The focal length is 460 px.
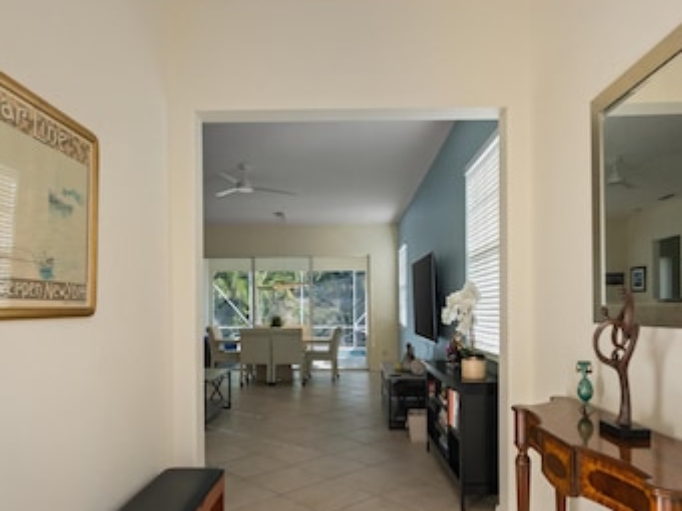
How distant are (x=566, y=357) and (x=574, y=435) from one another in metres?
0.76

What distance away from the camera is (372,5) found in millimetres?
2904

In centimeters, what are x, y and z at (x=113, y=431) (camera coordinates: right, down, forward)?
(-102, 80, 194)

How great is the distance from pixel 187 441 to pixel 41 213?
1.65 meters

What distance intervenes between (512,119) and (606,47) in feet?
2.71

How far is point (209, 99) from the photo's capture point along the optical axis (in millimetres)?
2859

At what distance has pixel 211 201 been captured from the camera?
7536 millimetres

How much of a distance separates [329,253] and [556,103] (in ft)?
24.9

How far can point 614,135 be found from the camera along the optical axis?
6.07 ft

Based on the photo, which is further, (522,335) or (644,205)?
(522,335)

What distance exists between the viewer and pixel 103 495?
1.79 m

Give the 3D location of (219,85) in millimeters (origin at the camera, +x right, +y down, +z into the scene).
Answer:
(-732, -984, 2866)

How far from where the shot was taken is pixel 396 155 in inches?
219

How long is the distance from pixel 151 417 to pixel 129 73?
1.75m

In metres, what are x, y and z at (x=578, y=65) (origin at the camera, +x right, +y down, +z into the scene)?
(1.07, -0.83, 2.20)

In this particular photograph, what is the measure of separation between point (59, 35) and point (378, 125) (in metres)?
3.22

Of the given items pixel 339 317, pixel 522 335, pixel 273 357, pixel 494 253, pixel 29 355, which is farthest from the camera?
pixel 339 317

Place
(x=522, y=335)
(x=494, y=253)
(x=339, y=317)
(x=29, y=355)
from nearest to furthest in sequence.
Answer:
(x=29, y=355) → (x=522, y=335) → (x=494, y=253) → (x=339, y=317)

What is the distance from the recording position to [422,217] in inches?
262

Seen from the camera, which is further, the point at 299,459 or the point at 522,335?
the point at 299,459

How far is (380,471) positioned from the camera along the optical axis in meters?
3.51

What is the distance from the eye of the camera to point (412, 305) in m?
6.95

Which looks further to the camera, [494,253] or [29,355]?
[494,253]
